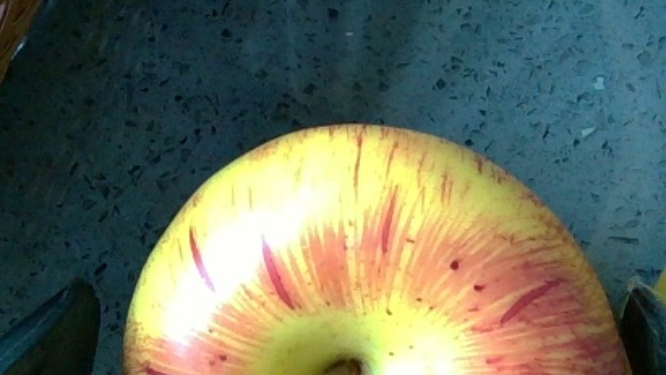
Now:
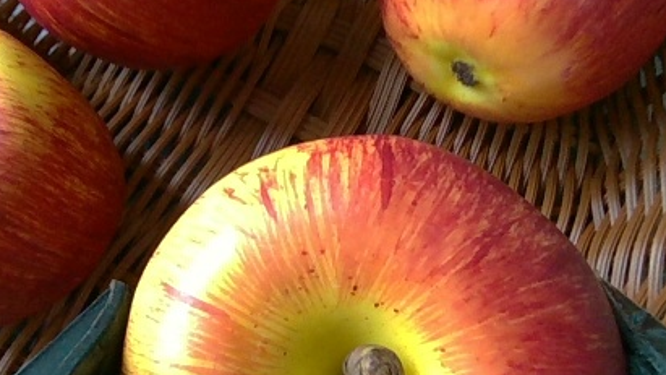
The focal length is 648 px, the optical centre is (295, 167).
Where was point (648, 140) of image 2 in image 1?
out of view
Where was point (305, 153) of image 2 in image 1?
moved
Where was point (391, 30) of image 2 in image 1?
out of view
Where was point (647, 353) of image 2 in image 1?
on the gripper
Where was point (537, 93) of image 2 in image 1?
out of view
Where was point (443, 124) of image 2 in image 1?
out of view
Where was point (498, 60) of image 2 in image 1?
out of view
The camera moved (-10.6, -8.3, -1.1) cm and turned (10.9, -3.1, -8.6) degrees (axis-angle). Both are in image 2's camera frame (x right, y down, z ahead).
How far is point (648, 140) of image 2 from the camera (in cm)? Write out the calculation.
Match in image 1: out of view, so can't triangulate
Depth ≈ 16.3 cm
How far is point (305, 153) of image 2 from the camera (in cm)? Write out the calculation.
Match in image 1: it moved, so can't triangulate
Depth ≈ 8.6 cm
